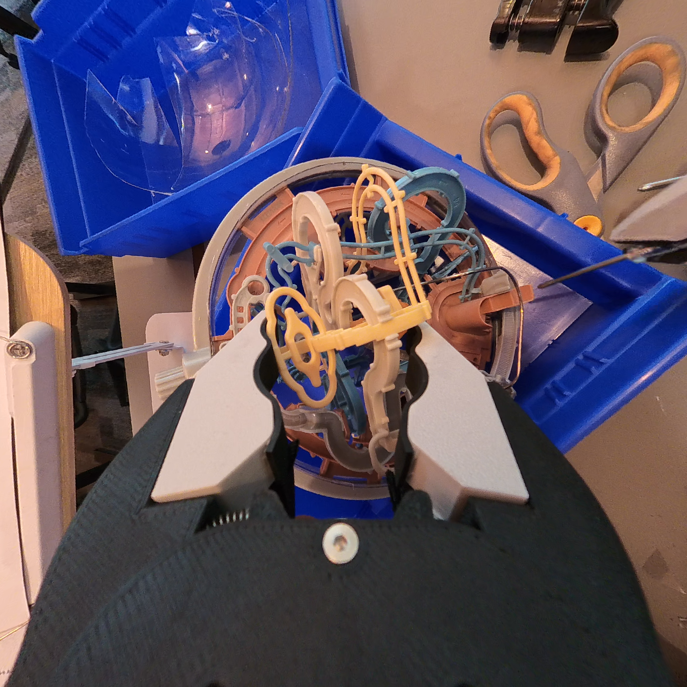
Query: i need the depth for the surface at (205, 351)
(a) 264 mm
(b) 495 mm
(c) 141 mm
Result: c
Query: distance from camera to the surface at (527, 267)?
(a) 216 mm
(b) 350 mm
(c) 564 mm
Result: a
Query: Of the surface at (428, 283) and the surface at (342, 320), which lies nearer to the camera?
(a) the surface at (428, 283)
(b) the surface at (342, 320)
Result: b
